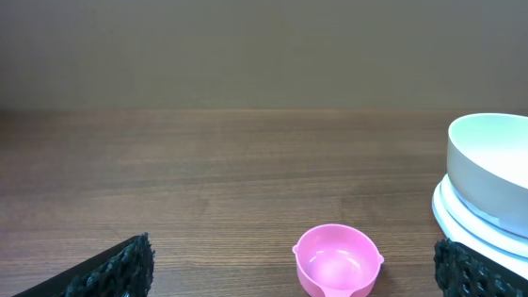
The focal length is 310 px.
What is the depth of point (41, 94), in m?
0.568
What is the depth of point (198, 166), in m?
0.426
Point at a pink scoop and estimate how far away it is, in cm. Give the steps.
Location: (340, 258)
Endpoints: (305, 290), (368, 239)
Apparent size = √((368 - 305)² + (290 - 239)²) = 81 px
True size ≈ 7.4 cm
Distance = focal length · true size / apparent size = 310 · 7.4 / 81 = 28.3 cm
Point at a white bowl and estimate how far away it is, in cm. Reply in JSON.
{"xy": [525, 162], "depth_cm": 36.3}
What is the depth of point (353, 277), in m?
0.277
